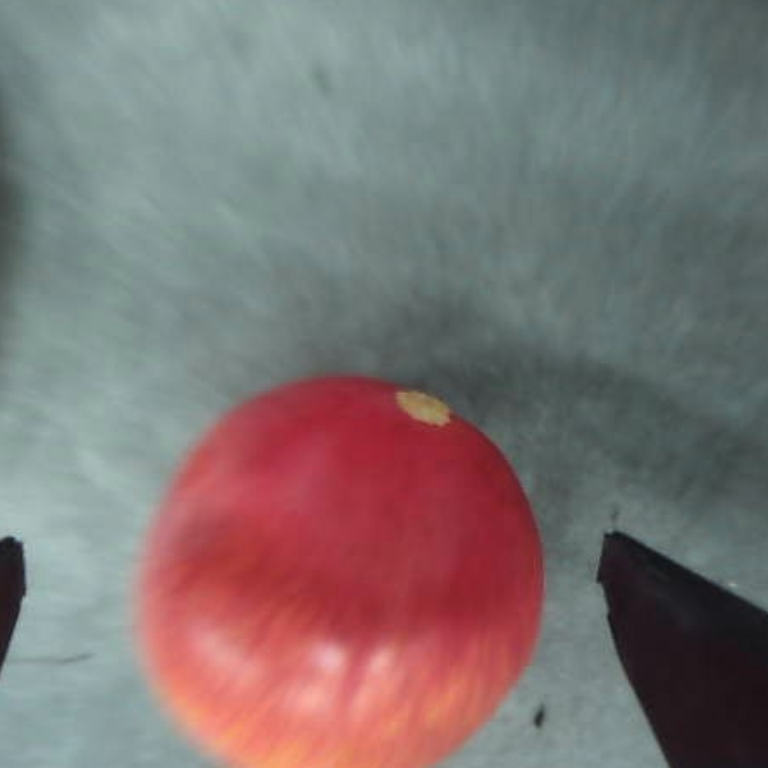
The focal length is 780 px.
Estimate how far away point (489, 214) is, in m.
0.186
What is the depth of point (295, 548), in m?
0.123
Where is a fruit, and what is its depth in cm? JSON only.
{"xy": [341, 574], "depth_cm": 12.0}
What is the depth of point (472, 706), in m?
0.122
